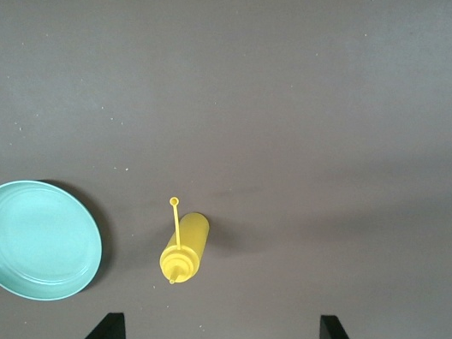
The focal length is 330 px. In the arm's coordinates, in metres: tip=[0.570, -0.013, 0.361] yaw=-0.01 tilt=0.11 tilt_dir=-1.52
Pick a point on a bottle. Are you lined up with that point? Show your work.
Bottle: at (181, 249)
Going straight down, the gripper lands at: (236, 188)
Gap right in the image ≈ -0.064 m
Gap up in the image ≈ -0.048 m
Image right, in the arm's axes = (cos(yaw), sin(yaw)) = (cos(-0.01), sin(-0.01)) = (1.000, -0.010)
Image up, in the arm's axes = (-sin(yaw), cos(yaw)) = (0.010, 1.000)
Move = gap right × image right + gap up × image up = -0.064 × (1.000, -0.010) + (-0.048) × (0.010, 1.000) = (-0.064, -0.047) m
New position = tip + move = (0.570, -0.013) + (-0.064, -0.047) = (0.506, -0.060) m
Length of the move = √((-0.064)² + (-0.047)²) = 0.079 m
Lined up (within 0.02 m)? 0.079 ≥ 0.02, so no
